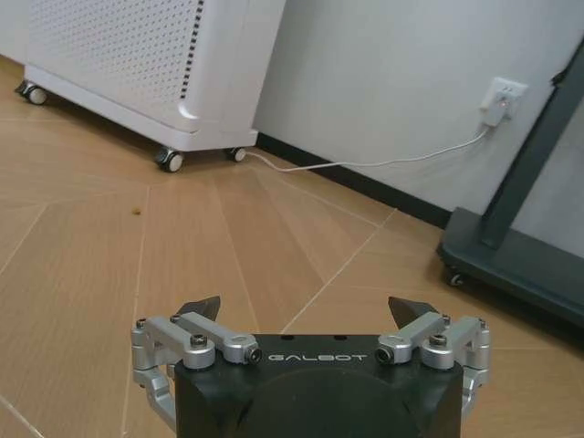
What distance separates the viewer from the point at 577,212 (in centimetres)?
91.8

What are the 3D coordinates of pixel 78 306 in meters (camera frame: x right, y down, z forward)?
(-0.224, 0.091, 0.380)

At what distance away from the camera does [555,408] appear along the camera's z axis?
1.528ft

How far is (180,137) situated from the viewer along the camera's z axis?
0.78m

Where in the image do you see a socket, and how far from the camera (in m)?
(502, 97), 0.919 m

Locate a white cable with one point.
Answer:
(365, 164)

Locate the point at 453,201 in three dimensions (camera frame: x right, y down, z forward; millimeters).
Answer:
(490, -59, 1046)

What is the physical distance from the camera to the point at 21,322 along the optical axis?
13.37 inches

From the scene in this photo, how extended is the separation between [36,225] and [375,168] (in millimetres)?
916

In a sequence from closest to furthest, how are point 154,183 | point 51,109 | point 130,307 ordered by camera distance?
1. point 130,307
2. point 154,183
3. point 51,109

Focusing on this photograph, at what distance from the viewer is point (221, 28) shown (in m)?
0.72

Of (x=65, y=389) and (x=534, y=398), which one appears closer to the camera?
(x=65, y=389)

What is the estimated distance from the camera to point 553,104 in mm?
685

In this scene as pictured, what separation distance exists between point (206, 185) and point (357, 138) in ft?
1.81

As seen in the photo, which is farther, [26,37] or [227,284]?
[26,37]

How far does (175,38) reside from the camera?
2.359 ft

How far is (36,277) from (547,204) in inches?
44.17

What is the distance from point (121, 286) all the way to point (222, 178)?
50.2 centimetres

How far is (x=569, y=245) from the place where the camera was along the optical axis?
36.96 inches
